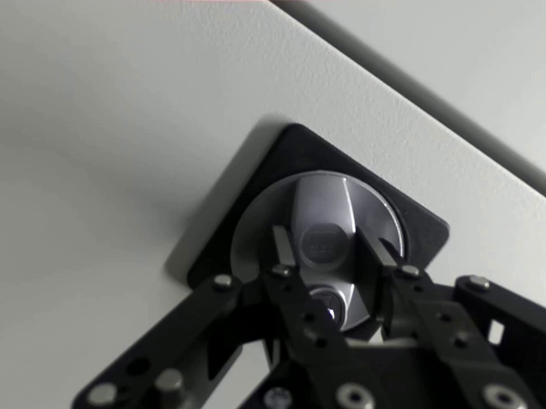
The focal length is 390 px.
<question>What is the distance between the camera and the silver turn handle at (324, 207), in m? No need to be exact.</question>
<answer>0.16 m</answer>
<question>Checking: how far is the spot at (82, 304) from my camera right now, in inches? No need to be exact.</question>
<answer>7 in</answer>
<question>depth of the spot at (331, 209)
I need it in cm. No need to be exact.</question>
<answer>16 cm</answer>
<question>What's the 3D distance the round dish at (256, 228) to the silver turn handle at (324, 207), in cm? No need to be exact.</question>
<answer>3 cm</answer>
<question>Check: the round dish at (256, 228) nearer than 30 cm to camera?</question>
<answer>Yes</answer>
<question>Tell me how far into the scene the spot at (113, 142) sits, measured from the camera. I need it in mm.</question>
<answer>157 mm</answer>
